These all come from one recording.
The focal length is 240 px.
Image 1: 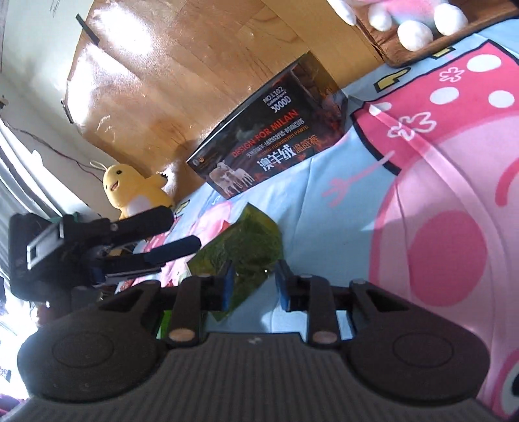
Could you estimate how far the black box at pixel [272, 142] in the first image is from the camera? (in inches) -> 9.5
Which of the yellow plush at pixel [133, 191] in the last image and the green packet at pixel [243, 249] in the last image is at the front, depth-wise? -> green packet
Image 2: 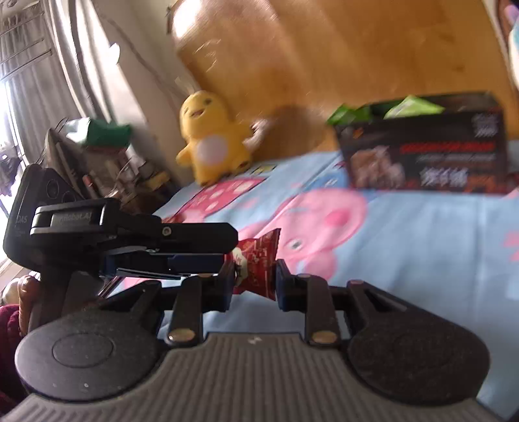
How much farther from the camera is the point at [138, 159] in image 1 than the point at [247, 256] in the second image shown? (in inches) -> 21.1
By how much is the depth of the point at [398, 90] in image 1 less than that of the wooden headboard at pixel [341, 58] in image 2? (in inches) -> 6.8
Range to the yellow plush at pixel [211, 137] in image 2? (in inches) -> 20.0
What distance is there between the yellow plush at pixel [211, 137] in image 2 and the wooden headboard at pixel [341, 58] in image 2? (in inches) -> 12.5
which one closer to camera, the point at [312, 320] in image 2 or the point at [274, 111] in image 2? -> point at [312, 320] in image 2
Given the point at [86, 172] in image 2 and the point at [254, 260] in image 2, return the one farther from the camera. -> point at [86, 172] in image 2
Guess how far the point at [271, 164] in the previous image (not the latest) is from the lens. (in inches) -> 10.5
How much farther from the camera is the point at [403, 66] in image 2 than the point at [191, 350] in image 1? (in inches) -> 9.7
